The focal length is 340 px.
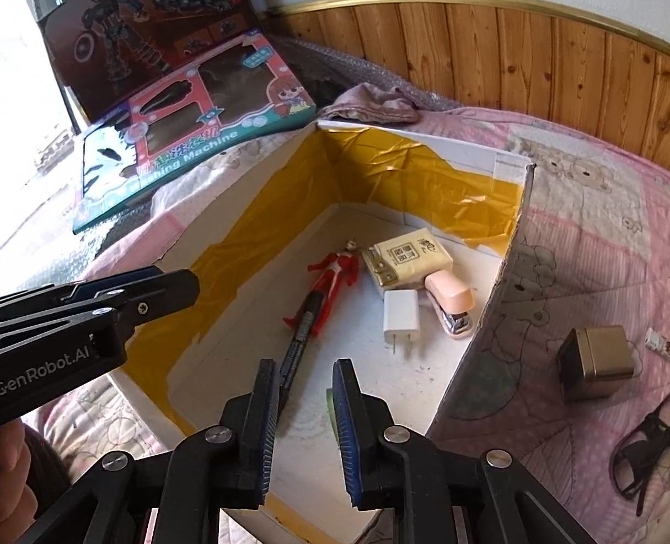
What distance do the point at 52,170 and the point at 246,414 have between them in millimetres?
5736

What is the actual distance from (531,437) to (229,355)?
0.278m

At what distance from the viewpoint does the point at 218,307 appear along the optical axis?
31.0 cm

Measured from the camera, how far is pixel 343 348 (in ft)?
0.962

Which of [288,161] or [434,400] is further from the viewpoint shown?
[288,161]

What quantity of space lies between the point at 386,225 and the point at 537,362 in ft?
0.717

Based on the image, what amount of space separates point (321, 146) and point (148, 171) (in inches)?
13.16

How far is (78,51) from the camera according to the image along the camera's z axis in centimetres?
46.2

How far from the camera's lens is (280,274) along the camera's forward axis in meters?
0.360

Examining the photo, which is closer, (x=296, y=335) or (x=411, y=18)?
(x=296, y=335)

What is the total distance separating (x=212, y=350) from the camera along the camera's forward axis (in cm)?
31.3

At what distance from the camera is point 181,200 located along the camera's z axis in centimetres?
43.6

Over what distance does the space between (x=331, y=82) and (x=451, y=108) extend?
9.93 inches

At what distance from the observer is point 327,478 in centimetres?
22.0

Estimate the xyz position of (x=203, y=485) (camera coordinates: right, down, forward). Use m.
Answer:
(-0.026, 0.044, 0.056)

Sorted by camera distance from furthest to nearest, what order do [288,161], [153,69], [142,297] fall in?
[153,69] → [288,161] → [142,297]

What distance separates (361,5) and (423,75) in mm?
182

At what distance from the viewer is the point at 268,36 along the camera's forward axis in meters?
0.598

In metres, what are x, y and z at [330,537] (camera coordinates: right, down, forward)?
(0.002, 0.186, 0.186)

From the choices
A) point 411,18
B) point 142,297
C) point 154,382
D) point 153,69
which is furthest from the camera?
point 153,69

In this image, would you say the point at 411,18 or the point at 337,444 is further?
the point at 411,18

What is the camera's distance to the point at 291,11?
58.3 centimetres

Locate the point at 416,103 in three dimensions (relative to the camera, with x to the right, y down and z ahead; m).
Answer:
(0.162, -0.321, 0.584)
